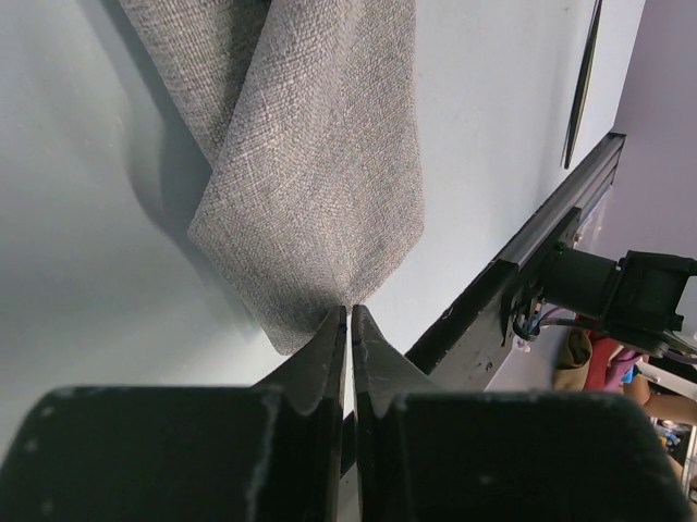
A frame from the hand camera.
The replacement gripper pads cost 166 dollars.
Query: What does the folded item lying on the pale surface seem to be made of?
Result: It seems to be made of woven fabric.
Query: Which one's further back, pixel (346,315) or the cloth at (316,163)?
Result: pixel (346,315)
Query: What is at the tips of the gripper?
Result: The gripper's tips are at the edge of a piece of cloth.
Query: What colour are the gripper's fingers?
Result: The gripper's fingers are black.
Query: If I'm looking through this camera, how far away is pixel (53,385)? Roughly is fine.
Result: ~4 in
Query: is pixel (203,136) closer than 2 in to the camera
(Y/N)
Result: N
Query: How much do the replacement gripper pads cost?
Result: 166 dollars
